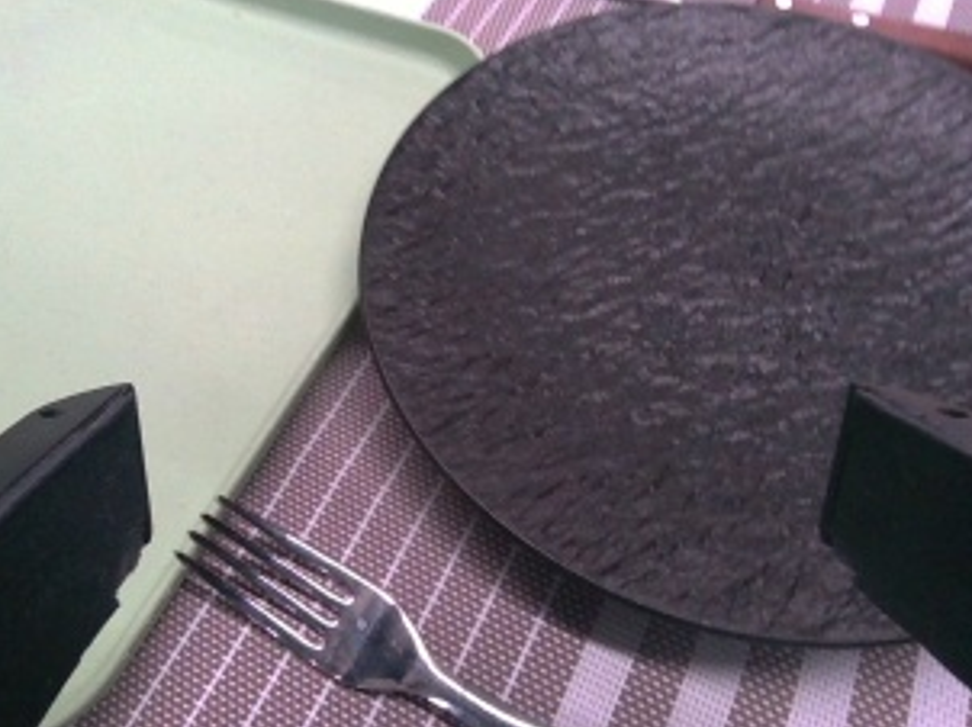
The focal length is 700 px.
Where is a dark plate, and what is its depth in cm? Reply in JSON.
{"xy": [719, 213], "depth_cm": 21.3}
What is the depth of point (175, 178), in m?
0.251
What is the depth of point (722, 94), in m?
0.231
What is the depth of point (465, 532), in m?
0.183
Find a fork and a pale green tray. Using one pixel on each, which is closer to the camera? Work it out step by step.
Fork: pixel (355, 635), depth ≈ 17.2 cm
Pale green tray: pixel (59, 162), depth ≈ 26.0 cm
Comparison: 17.2 < 26.0
Answer: fork
